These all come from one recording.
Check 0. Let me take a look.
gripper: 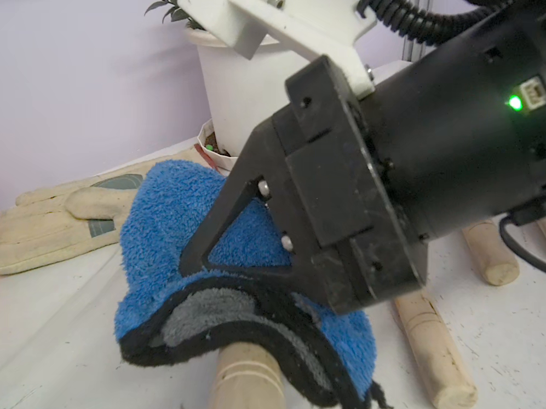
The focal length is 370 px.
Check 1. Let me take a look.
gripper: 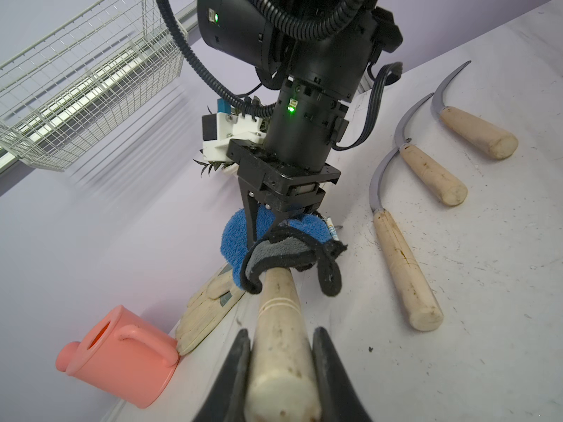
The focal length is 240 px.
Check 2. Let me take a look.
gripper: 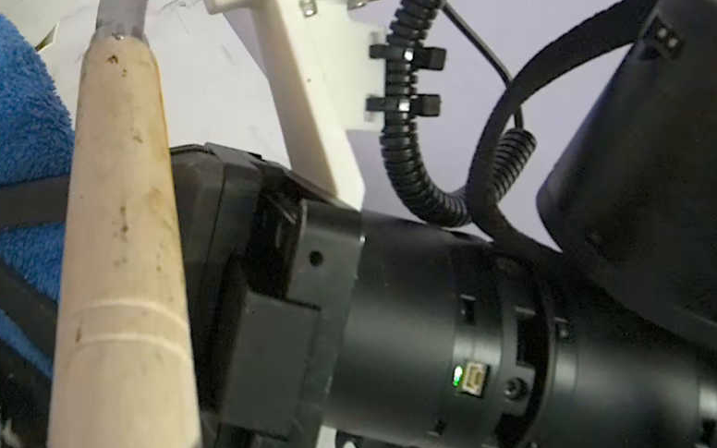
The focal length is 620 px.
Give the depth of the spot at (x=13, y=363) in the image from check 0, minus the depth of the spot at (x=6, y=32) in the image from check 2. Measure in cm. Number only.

9.1

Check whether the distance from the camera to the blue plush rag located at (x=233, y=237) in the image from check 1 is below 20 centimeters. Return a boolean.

false

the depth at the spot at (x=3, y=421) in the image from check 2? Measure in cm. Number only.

14.6

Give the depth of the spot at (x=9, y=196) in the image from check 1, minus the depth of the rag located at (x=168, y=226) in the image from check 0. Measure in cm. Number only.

22.4

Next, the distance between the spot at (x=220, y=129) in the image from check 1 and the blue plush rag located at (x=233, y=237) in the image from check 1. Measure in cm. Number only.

10.4

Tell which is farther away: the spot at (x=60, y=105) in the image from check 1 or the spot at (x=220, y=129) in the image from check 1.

spot at (x=60, y=105) in the image from check 1

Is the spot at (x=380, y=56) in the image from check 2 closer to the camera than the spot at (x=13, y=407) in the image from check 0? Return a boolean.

true

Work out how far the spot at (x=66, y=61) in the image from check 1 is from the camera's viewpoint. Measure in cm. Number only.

41.0

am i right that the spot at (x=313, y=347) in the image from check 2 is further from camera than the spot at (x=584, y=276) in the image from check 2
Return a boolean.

false

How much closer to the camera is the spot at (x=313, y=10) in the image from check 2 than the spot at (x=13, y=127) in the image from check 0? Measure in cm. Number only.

25.7

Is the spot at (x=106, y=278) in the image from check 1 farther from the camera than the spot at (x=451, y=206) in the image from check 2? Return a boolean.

true

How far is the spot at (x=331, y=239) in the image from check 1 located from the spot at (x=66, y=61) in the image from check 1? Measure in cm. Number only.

53.4

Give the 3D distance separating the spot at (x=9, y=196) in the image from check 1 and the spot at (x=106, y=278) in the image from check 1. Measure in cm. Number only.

19.2

